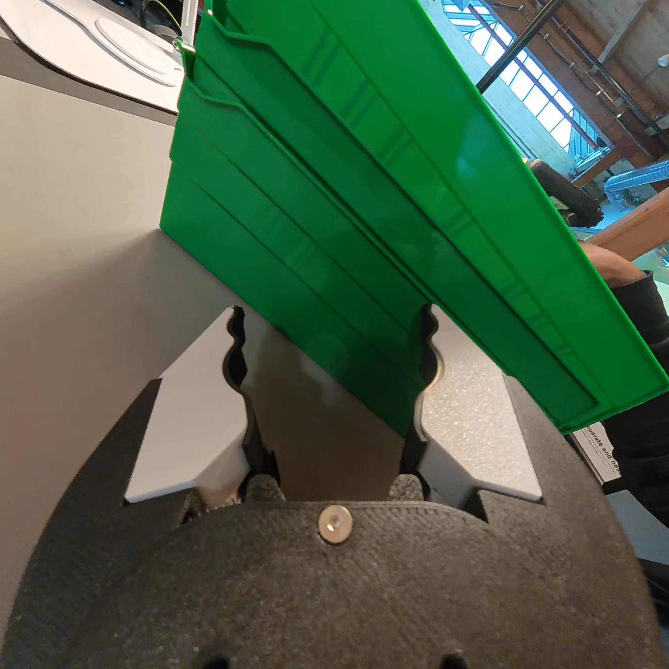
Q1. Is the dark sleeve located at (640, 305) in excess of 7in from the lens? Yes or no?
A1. Yes

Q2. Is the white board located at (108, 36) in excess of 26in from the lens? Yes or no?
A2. No

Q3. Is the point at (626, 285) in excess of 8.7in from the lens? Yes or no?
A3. Yes

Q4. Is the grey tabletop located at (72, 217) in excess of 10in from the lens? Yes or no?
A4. No

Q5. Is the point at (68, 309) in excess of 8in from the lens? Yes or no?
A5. No

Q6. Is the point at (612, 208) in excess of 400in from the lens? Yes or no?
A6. No

